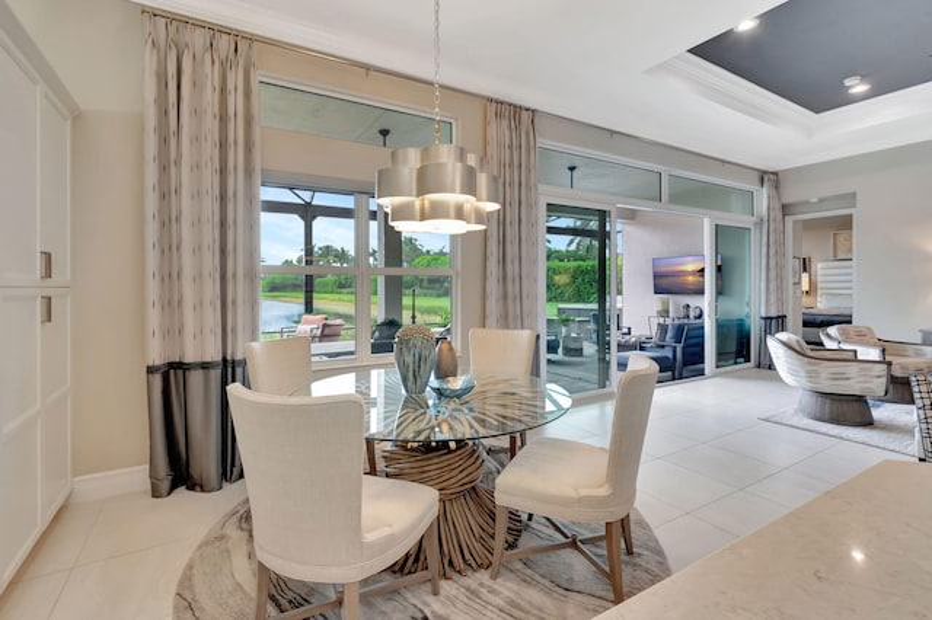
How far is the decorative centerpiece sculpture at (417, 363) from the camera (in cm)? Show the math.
Endpoints: (414, 323), (414, 395)
Actual size ≈ 36.7 cm
Apparent size = 395 − 323 = 72 px
Focal length ≈ 440 px
Depth = focal length × actual size ÷ apparent size = 440 × 36.7 ÷ 72 = 224.3 cm
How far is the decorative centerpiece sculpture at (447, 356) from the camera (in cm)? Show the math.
Endpoints: (446, 338), (446, 379)
Actual size ≈ 22.6 cm
Apparent size = 379 − 338 = 41 px
Depth = focal length × actual size ÷ apparent size = 440 × 22.6 ÷ 41 = 242.5 cm
